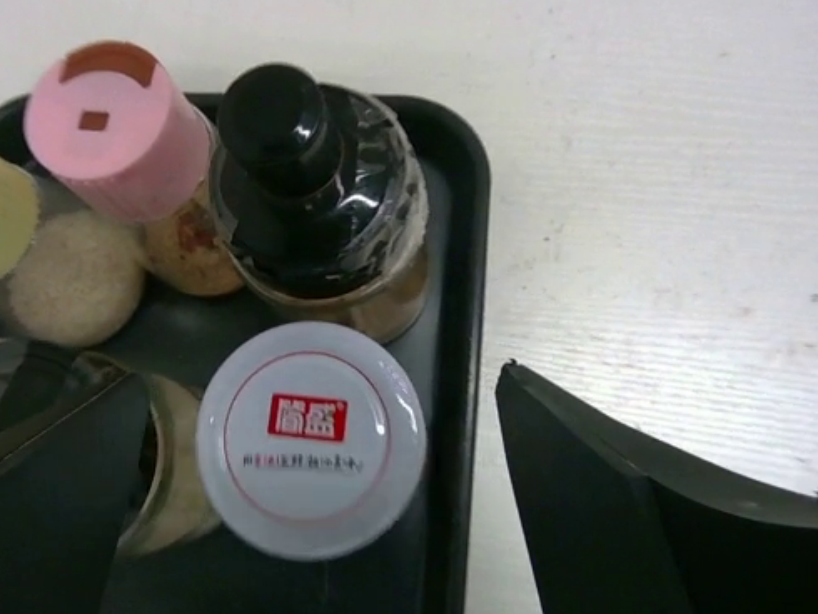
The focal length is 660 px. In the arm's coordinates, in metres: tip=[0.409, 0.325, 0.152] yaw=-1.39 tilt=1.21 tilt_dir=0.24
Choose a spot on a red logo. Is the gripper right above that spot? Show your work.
Red logo: at (308, 419)
Where the gripper would land: (338, 402)
Gap right in the picture ~ -0.008 m
Gap up in the picture ~ -0.004 m
Picture right, in the arm's axes = (cos(yaw), sin(yaw)) = (cos(-1.39), sin(-1.39)) = (0.180, -0.984)
Picture up, in the arm's axes = (-sin(yaw), cos(yaw)) = (0.984, 0.180)
Move = gap right * picture right + gap up * picture up = -0.008 * (0.180, -0.984) + (-0.004) * (0.984, 0.180) = (-0.005, 0.007) m
New position = tip + move = (0.409, 0.325) + (-0.005, 0.007) = (0.404, 0.332) m
Length of the move = sqrt((-0.005)**2 + 0.007**2) = 0.009 m
Lined up (within 0.02 m)? 0.009 < 0.02, so yes
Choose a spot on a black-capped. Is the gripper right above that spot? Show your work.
Black-capped: at (306, 161)
Where the gripper would land: (338, 402)
Gap right in the picture ~ 0.001 m
Gap up in the picture ~ 0.049 m
Picture right, in the arm's axes = (cos(yaw), sin(yaw)) = (cos(-1.39), sin(-1.39)) = (0.180, -0.984)
Picture up, in the arm's axes = (-sin(yaw), cos(yaw)) = (0.984, 0.180)
Move = gap right * picture right + gap up * picture up = 0.001 * (0.180, -0.984) + 0.049 * (0.984, 0.180) = (0.048, 0.008) m
New position = tip + move = (0.409, 0.325) + (0.048, 0.008) = (0.457, 0.333) m
Length of the move = sqrt(0.048**2 + 0.008**2) = 0.049 m
Lined up (within 0.02 m)? 0.049 >= 0.02, so no
